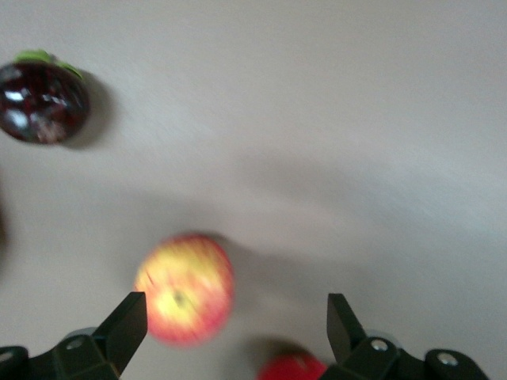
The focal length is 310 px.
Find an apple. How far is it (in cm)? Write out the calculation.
Pixel: (186, 289)
Edges: (170, 239), (204, 340)
Size in pixels = sqrt((204 - 170)^2 + (340 - 239)^2) = 107 px
Real size: about 7.5 cm
Distance from the camera = focal length * real size / size in pixels = 310 * 7.5 / 107 = 21.7 cm
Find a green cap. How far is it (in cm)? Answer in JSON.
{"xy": [33, 56], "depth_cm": 21.4}
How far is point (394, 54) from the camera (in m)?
0.244
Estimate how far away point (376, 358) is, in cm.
9.8
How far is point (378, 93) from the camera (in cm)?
24.9
